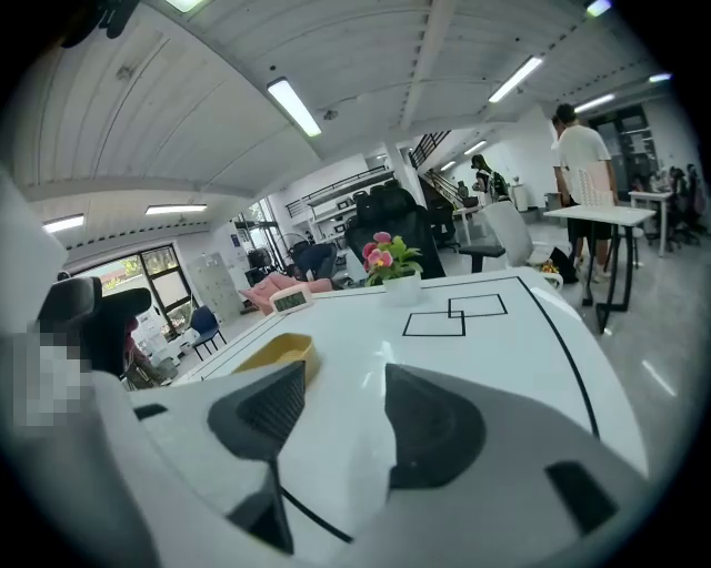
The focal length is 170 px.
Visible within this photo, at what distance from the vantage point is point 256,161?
231.4cm

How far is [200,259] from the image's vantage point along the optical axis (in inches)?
136.26

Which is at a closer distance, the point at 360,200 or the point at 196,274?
the point at 360,200

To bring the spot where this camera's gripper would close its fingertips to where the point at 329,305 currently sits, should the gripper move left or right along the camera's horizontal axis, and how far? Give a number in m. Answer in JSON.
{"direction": "left", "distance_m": 0.046}

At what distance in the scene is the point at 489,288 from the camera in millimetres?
264

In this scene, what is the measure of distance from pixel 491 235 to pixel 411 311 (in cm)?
420.3

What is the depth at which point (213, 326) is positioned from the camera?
7.000 feet

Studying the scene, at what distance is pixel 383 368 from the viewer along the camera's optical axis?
0.205 metres

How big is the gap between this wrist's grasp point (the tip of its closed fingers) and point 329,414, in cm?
11.4

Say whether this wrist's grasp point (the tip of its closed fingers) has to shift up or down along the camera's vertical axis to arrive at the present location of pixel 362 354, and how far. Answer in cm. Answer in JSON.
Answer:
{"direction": "down", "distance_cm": 5.5}

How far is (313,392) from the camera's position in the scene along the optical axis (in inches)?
8.05

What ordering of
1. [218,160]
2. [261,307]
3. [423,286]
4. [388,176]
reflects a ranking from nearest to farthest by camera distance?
[423,286] < [261,307] < [218,160] < [388,176]

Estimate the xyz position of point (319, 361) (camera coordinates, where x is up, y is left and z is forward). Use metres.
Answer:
(-0.121, 0.044, 0.248)

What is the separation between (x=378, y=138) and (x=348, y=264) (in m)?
2.781

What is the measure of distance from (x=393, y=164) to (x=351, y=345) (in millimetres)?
3719

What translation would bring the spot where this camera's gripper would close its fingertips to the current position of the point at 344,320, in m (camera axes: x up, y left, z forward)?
(-0.028, -0.002, 0.267)

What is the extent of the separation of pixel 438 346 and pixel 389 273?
150 millimetres

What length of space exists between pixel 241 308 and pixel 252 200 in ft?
9.935

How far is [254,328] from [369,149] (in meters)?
3.919

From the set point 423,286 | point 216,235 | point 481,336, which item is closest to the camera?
point 481,336

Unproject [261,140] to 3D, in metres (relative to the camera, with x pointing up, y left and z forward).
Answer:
(2.120, 1.254, 1.851)

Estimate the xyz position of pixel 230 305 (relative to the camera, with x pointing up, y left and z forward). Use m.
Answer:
(-0.590, 3.239, 4.109)

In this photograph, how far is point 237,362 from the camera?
345mm

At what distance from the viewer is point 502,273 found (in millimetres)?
288

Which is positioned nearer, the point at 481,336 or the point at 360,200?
the point at 481,336

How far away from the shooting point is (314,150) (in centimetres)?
270.4

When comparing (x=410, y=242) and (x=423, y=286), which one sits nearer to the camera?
(x=423, y=286)
